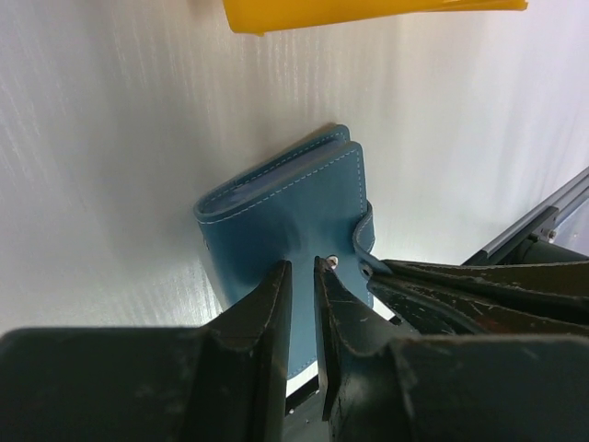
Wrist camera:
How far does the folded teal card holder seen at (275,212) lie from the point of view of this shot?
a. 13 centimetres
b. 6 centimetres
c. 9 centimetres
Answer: a
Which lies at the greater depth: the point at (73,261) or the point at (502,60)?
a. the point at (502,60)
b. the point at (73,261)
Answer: a
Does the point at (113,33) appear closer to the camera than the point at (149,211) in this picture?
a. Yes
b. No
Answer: a
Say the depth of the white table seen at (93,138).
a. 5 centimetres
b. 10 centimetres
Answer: b
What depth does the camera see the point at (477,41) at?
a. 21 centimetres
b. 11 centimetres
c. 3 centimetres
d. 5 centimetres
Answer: a
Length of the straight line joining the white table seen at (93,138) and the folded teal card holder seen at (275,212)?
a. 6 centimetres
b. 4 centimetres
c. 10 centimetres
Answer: a
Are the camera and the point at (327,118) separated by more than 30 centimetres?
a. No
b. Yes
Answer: a
